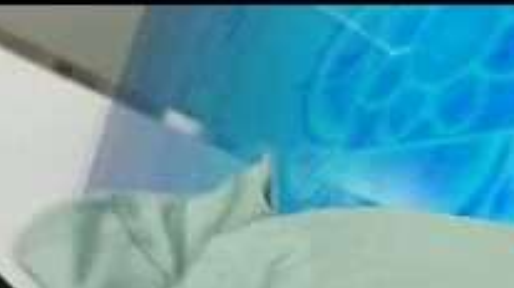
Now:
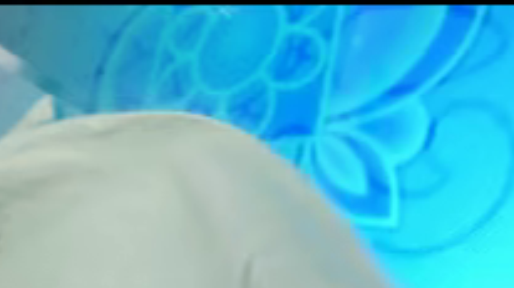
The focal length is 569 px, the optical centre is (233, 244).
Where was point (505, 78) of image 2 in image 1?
out of view
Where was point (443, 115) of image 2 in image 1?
out of view
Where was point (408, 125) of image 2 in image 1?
out of view
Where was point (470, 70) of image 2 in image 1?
out of view
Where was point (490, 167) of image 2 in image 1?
out of view
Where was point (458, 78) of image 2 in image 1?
out of view
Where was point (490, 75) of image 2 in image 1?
out of view
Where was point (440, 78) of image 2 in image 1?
out of view
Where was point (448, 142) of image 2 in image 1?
out of view
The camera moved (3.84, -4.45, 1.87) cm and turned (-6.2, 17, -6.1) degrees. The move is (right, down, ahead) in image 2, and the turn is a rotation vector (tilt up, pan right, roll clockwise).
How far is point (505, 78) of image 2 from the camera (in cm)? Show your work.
In image 1: out of view, so can't triangulate
Depth ~ 30.7 cm
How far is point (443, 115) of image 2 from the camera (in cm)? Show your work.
In image 1: out of view, so can't triangulate
Depth ~ 32.2 cm
